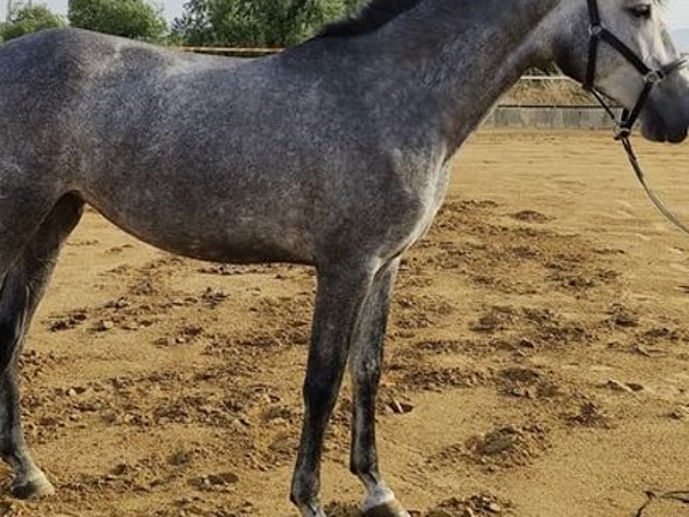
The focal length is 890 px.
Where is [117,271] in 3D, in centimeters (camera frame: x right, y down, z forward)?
(-199, 11, 773)

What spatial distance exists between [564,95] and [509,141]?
586cm

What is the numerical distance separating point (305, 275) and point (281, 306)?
3.16 feet

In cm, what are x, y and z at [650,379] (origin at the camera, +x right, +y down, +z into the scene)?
(180, 71, 552)

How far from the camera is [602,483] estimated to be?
4192mm

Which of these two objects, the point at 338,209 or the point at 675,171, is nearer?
the point at 338,209

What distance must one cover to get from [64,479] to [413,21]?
2.52 metres

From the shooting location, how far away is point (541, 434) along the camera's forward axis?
4.67 m

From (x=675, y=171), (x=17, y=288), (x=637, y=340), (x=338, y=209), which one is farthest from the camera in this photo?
(x=675, y=171)

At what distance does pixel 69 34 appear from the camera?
3762 millimetres

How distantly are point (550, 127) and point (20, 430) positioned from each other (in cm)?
1824

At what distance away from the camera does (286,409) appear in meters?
4.85

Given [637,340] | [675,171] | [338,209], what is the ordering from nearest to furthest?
[338,209] → [637,340] → [675,171]

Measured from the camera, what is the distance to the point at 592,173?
45.2 feet

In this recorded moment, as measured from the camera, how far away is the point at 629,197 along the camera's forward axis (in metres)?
11.7

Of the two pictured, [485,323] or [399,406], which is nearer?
[399,406]

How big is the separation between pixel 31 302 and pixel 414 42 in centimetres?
208

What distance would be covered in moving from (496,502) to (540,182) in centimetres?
943

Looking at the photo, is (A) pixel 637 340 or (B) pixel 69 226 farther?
(A) pixel 637 340

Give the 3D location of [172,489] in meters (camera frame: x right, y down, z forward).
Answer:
(-0.75, 1.01, 3.93)

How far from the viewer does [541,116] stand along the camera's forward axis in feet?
68.3

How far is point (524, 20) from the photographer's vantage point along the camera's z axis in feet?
11.7

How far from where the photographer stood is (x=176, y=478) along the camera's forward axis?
4.04m
